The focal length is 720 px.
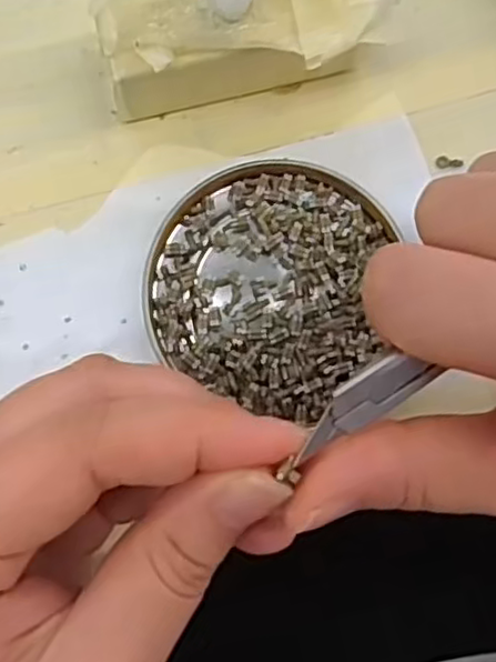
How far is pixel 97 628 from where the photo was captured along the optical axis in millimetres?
145

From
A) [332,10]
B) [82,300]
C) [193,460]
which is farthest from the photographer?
[82,300]

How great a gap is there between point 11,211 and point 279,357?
0.094 meters

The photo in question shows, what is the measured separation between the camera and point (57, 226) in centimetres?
22.1

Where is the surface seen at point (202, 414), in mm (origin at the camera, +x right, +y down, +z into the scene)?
(-9, 16, 145)

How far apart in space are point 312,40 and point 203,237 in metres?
0.066

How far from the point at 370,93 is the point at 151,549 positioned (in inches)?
6.18

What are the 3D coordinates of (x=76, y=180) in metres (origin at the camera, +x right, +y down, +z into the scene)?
(-0.054, -0.047, 0.222)

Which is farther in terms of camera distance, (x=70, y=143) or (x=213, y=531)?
(x=70, y=143)

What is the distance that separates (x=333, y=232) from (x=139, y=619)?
0.399 feet

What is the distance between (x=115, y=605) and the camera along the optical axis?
0.146 meters

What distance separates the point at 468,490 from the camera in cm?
15.4

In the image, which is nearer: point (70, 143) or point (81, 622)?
point (81, 622)

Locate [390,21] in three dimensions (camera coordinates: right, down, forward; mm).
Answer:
(42, -90, 202)

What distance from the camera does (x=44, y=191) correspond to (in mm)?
221

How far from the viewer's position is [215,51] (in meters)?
0.195

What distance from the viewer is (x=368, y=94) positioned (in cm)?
23.0

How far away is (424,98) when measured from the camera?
0.231 m

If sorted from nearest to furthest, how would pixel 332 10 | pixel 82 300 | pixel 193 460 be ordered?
pixel 193 460 → pixel 332 10 → pixel 82 300

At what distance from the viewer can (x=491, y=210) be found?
5.83 inches

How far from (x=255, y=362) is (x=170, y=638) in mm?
84

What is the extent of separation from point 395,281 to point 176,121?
0.369 ft

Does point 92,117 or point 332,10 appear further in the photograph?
point 92,117
